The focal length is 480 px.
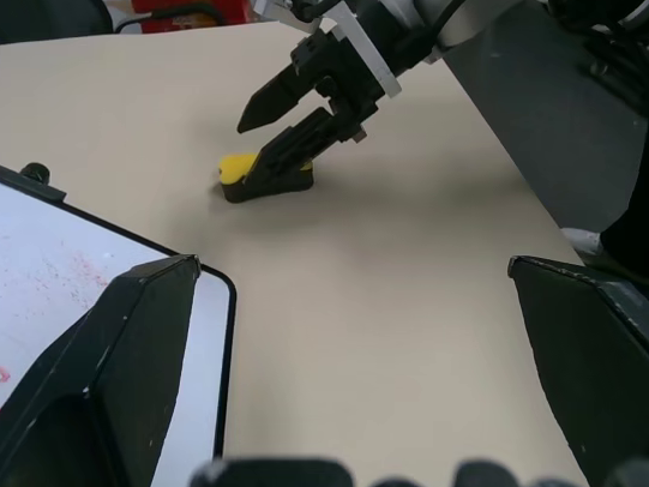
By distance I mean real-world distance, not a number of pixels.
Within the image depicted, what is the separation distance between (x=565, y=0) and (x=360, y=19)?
11.9 cm

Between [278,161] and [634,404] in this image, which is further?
[278,161]

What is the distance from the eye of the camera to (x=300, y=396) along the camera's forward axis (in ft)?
0.80

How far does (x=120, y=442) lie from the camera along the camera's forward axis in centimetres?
6.3

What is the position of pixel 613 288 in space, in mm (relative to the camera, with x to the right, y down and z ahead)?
(45, 7, 74)

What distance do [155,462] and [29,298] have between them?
12.5 centimetres

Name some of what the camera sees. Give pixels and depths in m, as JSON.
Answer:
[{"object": "eraser", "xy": [244, 166], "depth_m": 0.350}]

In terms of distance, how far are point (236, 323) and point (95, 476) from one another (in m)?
0.22

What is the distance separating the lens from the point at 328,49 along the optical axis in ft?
0.93

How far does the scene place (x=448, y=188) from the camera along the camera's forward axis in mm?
359

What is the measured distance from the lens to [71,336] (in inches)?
2.55

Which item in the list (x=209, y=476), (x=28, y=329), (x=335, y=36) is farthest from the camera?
(x=335, y=36)

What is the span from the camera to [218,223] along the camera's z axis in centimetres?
34.2

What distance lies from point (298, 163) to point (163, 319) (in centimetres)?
25.2

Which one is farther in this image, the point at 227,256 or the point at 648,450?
the point at 227,256

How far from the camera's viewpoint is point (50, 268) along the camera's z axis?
0.610 ft

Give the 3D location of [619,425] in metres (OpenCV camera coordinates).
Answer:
(0.042, 0.026, 0.069)

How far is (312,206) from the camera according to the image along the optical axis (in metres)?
0.35
